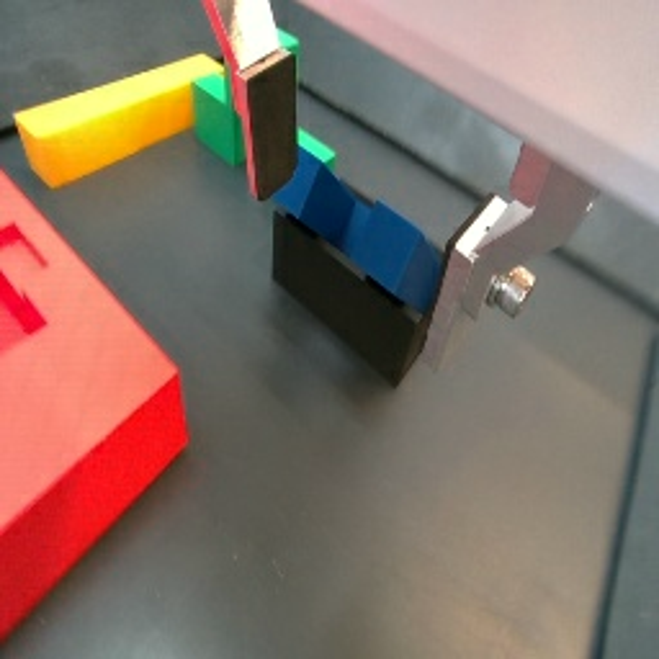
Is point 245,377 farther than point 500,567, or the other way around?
point 245,377

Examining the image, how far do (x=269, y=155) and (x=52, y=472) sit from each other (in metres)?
0.129

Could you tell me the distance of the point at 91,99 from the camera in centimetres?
36.0

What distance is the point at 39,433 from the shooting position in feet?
0.553

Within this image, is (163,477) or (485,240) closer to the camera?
(485,240)

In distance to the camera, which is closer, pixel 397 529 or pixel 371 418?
pixel 397 529

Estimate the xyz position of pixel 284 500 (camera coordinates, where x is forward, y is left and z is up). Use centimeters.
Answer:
(22.5, 2.1, -7.0)

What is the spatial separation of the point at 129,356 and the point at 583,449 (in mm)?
287

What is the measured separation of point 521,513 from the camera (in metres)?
0.240

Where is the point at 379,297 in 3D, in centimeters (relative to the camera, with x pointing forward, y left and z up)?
(25.6, -3.7, 1.7)

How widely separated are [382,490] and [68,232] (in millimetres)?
282

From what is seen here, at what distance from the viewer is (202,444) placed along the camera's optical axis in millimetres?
236

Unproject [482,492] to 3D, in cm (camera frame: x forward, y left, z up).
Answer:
(24.4, -9.8, -7.3)

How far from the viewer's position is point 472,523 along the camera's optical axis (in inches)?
9.15

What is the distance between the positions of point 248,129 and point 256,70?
1.6 cm

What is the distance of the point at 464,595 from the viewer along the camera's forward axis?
210mm

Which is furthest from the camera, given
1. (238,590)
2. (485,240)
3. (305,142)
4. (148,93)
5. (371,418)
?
(148,93)

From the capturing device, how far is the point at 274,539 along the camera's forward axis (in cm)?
21.3

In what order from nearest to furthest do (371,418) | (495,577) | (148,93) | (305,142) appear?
1. (495,577)
2. (371,418)
3. (305,142)
4. (148,93)

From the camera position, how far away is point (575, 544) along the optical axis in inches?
9.22

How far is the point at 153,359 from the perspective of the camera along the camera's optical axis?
0.647 feet

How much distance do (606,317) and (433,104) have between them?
0.799ft

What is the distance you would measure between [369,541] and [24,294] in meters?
0.209
